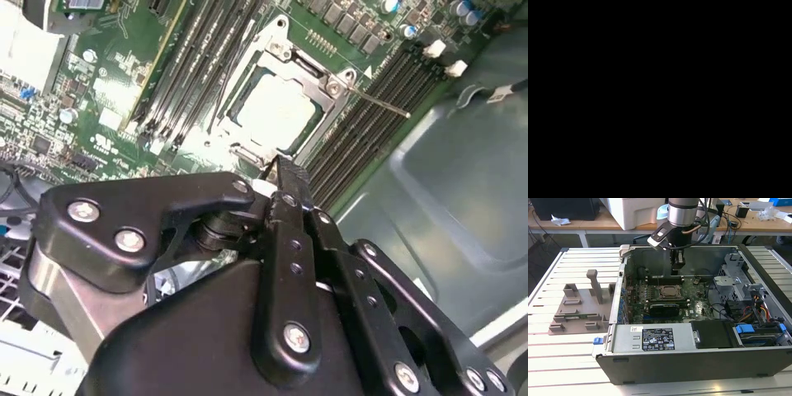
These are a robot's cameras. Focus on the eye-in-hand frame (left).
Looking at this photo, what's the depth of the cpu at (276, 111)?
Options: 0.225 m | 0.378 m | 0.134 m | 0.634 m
0.225 m
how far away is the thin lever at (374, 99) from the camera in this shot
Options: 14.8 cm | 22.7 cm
22.7 cm
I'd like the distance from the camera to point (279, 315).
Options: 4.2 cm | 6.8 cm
6.8 cm
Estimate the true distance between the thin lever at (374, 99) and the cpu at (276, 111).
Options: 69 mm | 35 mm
69 mm
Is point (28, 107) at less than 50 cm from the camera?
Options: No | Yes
Yes
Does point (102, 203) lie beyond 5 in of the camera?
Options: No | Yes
No
